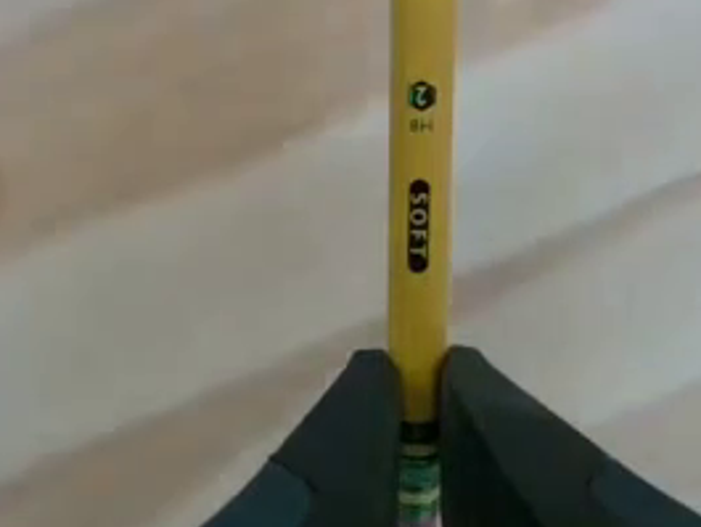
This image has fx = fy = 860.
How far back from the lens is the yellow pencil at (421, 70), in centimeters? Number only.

9.1

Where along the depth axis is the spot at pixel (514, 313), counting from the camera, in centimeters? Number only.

19.9

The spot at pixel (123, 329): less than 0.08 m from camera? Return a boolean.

false

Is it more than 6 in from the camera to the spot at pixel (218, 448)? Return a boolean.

true

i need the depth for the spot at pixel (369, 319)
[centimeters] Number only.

19.6

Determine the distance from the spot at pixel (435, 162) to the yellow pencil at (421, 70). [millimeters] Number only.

10

